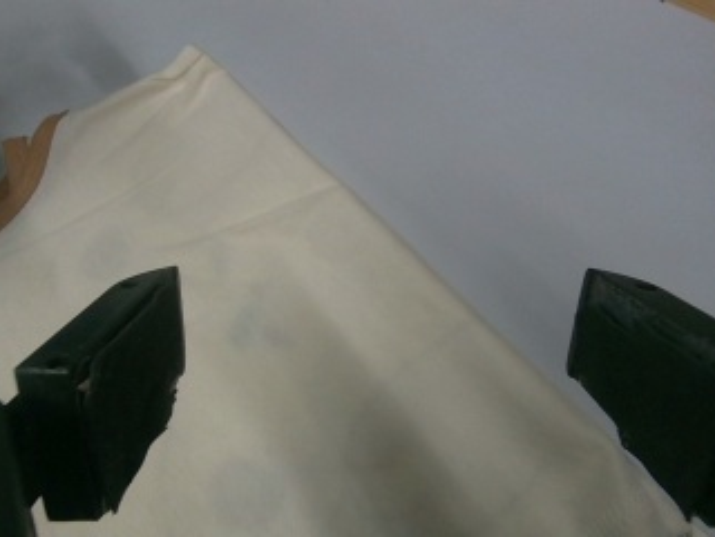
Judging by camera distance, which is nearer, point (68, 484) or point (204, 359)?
point (68, 484)

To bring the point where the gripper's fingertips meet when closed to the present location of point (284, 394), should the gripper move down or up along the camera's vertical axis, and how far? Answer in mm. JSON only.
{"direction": "down", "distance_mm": 33}

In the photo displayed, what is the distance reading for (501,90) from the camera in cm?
22.4

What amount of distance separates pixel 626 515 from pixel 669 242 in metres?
0.10

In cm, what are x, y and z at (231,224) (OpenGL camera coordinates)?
(-5.2, 1.8, -19.8)

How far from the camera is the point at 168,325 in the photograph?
0.09 meters

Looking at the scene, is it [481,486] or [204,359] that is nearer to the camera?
[481,486]

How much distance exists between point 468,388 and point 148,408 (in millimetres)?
107

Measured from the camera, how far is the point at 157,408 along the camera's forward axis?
0.08 metres

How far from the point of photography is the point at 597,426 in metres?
0.15

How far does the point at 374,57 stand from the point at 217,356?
0.17 metres

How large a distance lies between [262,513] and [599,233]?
0.491ft

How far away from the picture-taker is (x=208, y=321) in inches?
6.90

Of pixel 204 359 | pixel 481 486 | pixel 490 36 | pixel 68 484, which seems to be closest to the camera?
pixel 68 484

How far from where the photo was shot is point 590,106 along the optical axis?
214 millimetres

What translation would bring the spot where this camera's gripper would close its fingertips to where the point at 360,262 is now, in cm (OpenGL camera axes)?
(-0.1, 1.1, -7.1)

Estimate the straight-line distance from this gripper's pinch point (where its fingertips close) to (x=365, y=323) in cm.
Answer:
6.0

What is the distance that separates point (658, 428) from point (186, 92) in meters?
0.24

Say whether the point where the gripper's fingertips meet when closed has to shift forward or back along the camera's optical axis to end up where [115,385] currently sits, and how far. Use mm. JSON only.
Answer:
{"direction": "back", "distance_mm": 44}

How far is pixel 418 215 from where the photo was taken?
0.633 ft

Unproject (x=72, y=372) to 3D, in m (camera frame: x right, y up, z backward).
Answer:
(-0.037, -0.014, -0.061)

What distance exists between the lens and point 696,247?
0.580ft

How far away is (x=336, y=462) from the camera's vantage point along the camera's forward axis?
148 mm

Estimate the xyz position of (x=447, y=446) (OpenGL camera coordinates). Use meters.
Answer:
(0.027, -0.054, -0.148)

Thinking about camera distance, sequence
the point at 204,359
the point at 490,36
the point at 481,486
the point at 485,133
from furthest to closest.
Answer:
the point at 490,36
the point at 485,133
the point at 204,359
the point at 481,486

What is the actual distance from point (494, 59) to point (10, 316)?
0.24 meters

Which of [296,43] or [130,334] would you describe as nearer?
[130,334]
